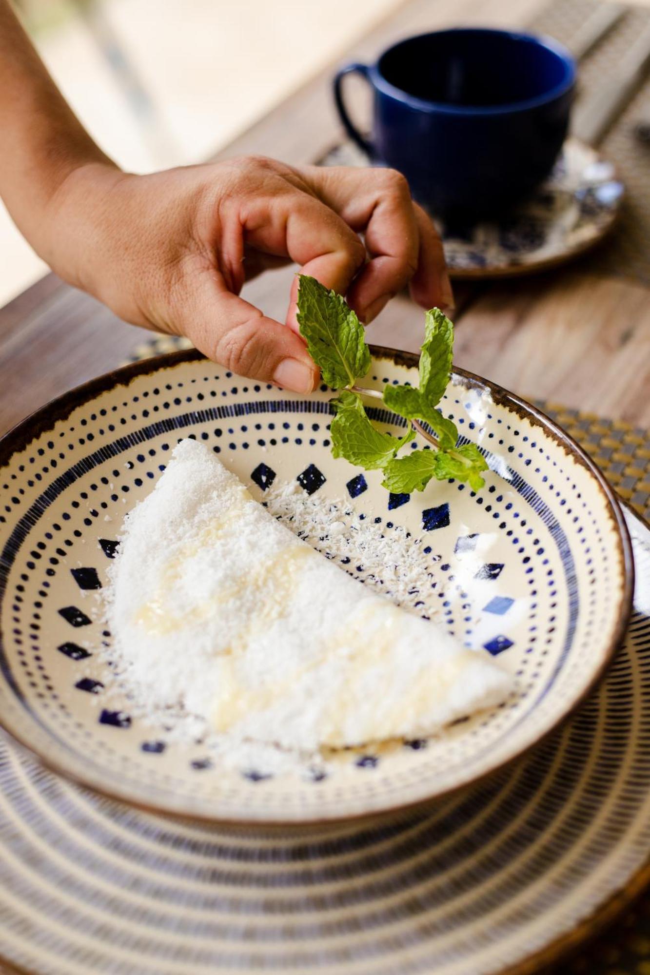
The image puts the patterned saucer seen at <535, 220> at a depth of sixty-six centimetres.
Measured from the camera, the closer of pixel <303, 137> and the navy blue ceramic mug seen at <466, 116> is the navy blue ceramic mug seen at <466, 116>.
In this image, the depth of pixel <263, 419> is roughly fifty centimetres.
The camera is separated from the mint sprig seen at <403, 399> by forty-seven centimetres.
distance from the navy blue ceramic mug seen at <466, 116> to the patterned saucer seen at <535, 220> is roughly eight centimetres
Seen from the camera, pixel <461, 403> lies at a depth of forty-eight centimetres.
